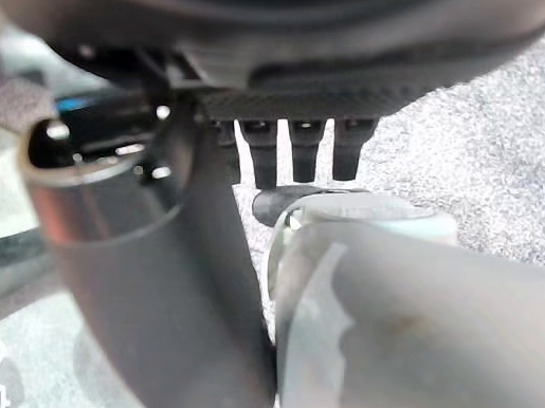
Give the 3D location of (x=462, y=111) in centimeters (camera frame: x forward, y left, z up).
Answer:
(45.2, -26.8, 13.1)

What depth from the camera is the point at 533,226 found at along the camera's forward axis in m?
0.436

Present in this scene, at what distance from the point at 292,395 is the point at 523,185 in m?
0.518

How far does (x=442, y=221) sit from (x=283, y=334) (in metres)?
0.067

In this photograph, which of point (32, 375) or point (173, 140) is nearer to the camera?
point (173, 140)

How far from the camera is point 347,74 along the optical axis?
0.047 m

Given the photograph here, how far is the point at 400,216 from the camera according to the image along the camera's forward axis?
9.0 cm

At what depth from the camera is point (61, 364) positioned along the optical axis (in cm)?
53.0

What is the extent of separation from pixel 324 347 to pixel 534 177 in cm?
52.4

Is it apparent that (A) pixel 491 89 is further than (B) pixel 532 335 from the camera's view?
Yes

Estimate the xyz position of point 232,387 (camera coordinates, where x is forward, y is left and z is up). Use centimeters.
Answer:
(6.4, 0.8, -3.7)

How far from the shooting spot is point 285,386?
0.065 metres

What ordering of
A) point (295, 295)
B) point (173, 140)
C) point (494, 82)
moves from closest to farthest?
point (173, 140)
point (295, 295)
point (494, 82)

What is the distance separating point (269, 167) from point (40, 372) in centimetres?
64.2

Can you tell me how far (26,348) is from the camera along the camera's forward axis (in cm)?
53.6

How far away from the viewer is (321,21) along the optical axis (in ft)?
0.127

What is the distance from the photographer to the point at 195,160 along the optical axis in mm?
49

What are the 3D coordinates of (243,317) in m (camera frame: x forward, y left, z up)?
(0.061, 0.006, -0.022)

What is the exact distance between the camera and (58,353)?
1.732 ft

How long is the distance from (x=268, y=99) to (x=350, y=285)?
0.039 meters

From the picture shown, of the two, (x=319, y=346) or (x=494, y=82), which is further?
(x=494, y=82)

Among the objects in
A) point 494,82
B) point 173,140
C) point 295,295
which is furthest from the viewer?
point 494,82

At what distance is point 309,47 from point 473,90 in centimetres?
51.2
